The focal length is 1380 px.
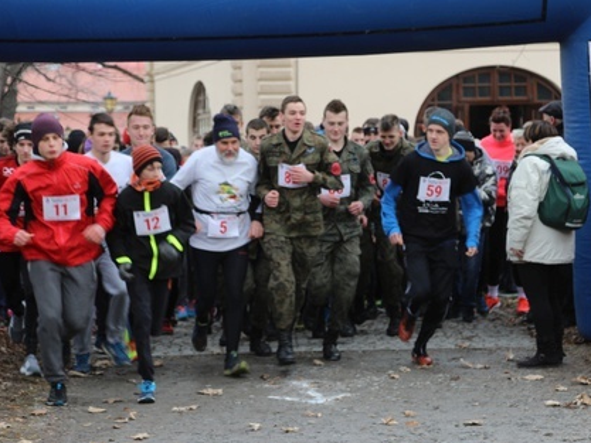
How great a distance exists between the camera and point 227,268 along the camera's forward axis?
10.4m

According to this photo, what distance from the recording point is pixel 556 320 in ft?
33.8

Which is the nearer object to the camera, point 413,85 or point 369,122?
point 369,122

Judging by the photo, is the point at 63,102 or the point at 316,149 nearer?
the point at 316,149

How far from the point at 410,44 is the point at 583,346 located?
282 cm

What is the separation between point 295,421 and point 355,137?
6417 mm

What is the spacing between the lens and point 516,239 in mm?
10073

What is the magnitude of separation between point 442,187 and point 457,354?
1.53 metres

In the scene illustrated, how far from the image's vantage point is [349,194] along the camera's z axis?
11.1m

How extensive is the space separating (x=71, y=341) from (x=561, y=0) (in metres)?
4.87

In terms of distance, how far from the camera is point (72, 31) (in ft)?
33.7

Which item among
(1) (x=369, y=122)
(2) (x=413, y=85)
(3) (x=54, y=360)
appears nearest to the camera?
(3) (x=54, y=360)

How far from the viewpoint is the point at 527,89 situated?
27350 mm

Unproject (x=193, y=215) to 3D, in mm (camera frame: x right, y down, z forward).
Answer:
(-740, -41, 10066)

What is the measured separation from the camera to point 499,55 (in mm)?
27084

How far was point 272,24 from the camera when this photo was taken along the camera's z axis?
10.3 metres

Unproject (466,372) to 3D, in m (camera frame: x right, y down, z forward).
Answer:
(1.27, 1.13, 10.22)

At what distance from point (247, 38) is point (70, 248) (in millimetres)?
2163

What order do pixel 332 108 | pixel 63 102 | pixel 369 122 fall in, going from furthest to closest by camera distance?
pixel 63 102 → pixel 369 122 → pixel 332 108

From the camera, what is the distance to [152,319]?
9724 millimetres

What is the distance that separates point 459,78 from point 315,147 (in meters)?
17.0

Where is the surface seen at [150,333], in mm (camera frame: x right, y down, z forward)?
(-997, 773, 9584)

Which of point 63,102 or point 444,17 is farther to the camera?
point 63,102
